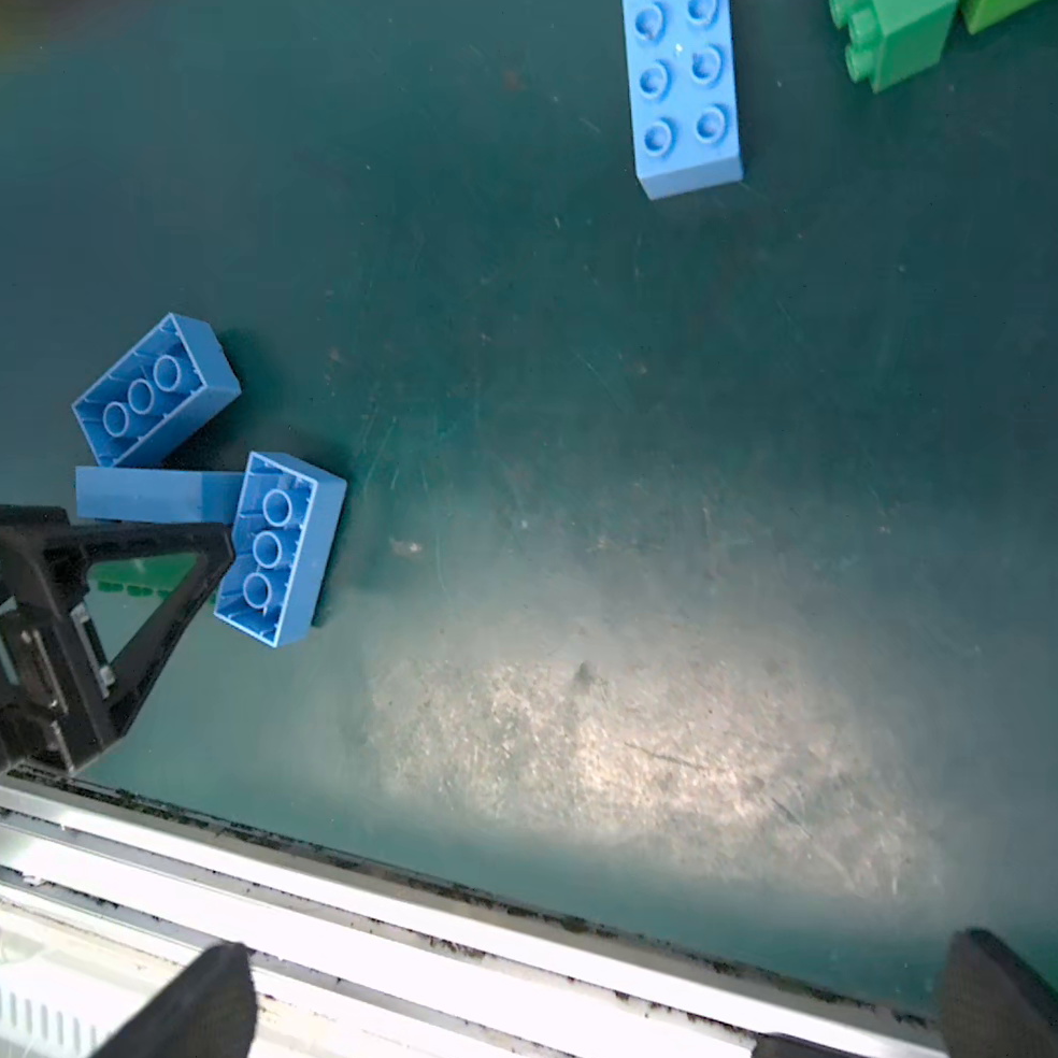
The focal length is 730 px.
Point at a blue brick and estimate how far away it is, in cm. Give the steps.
Pixel: (663, 95)
Edges: (629, 86), (733, 78)
Span in the image = √((733 − 629)² + (86 − 78)²) = 104 px
Physical span ≈ 3.1 cm
Distance = focal length × physical span / span in the image = 730 × 3.1 / 104 = 21.8 cm
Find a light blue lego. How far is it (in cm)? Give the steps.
Pixel: (169, 386)
Edges: (92, 451), (217, 342)
Span in the image = √((217 − 92)² + (451 − 342)²) = 166 px
Physical span ≈ 7.0 cm
Distance = focal length × physical span / span in the image = 730 × 7.0 / 166 = 30.8 cm
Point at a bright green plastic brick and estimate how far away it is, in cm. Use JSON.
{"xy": [892, 18], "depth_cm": 18.9}
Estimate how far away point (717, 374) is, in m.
0.24
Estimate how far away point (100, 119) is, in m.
0.31
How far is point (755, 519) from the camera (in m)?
0.24
